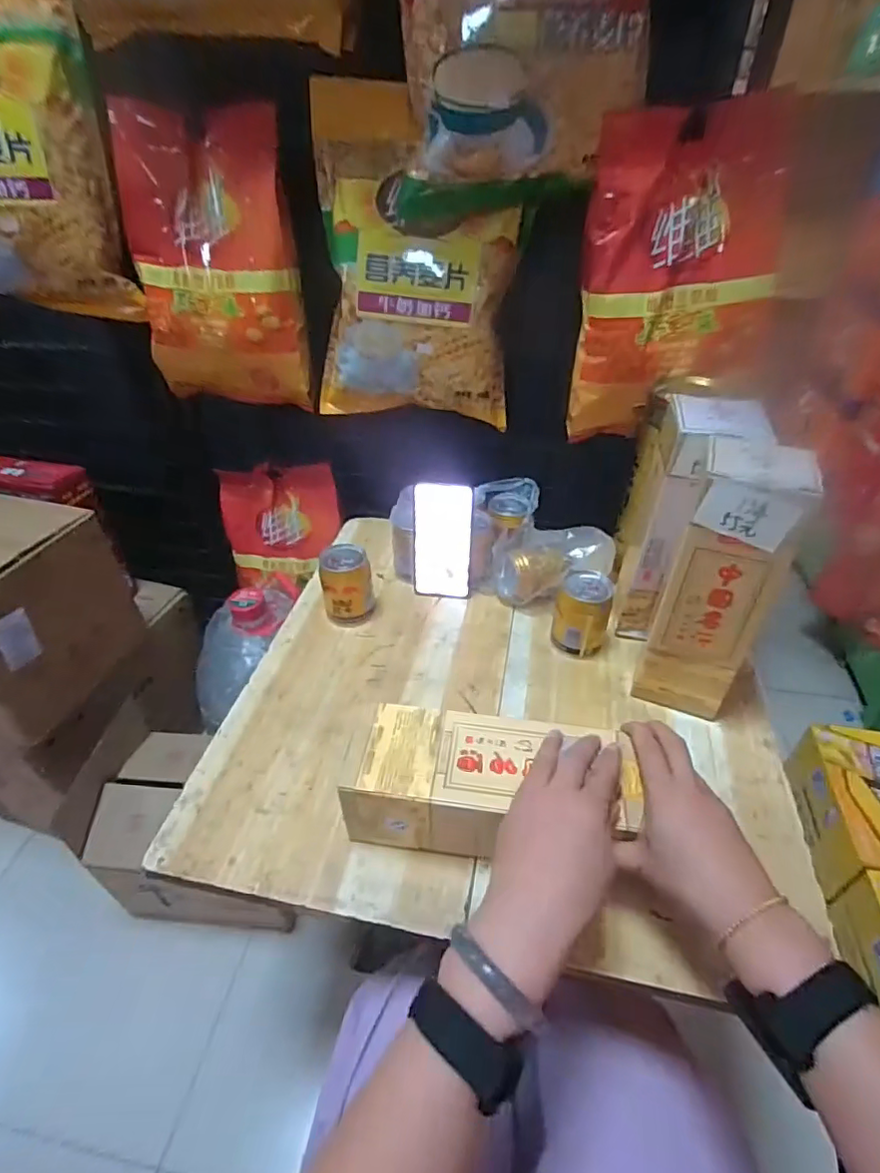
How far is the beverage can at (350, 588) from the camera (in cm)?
72.2
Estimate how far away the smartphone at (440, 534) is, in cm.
73.6
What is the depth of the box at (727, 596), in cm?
56.3
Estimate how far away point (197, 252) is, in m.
0.720
